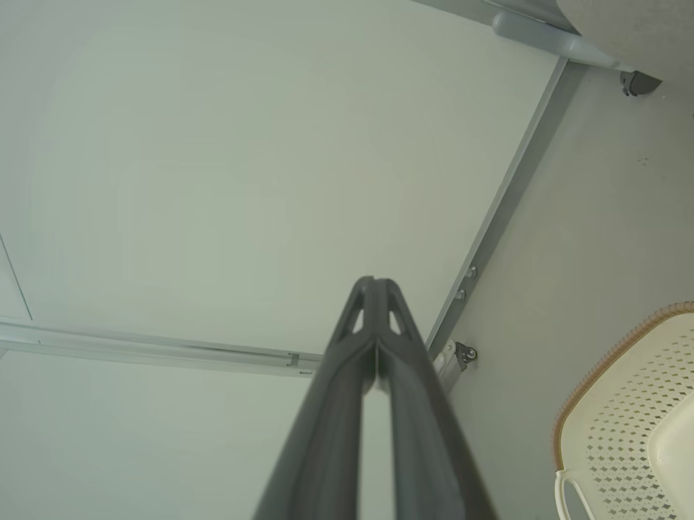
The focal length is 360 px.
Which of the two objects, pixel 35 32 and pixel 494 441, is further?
pixel 494 441

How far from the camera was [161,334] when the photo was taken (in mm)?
1071

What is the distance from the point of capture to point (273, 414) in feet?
2.995

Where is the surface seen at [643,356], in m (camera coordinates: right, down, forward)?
(0.339, 0.111, 0.381)

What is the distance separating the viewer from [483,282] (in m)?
0.985

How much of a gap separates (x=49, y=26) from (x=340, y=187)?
619 millimetres

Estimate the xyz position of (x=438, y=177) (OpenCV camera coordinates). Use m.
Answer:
(0.215, -0.194, 0.817)

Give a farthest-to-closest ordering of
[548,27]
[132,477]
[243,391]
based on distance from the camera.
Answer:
1. [243,391]
2. [132,477]
3. [548,27]

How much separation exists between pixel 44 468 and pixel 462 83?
117.8cm

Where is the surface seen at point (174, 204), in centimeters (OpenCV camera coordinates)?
(-40.2, -13.0, 84.2)

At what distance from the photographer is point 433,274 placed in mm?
976

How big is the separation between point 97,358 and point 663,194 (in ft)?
4.291

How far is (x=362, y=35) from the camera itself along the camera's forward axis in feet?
2.159

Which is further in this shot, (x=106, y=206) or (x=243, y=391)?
(x=243, y=391)

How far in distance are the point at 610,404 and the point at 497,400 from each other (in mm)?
442

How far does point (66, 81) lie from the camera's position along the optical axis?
2.264ft

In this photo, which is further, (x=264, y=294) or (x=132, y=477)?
(x=264, y=294)

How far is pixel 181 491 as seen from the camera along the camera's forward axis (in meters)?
0.740

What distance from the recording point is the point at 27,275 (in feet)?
3.098

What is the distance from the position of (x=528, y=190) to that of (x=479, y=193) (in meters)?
0.121

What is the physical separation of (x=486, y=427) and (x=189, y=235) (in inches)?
34.94

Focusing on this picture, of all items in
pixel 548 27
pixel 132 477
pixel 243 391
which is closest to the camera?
pixel 548 27

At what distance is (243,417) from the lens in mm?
892
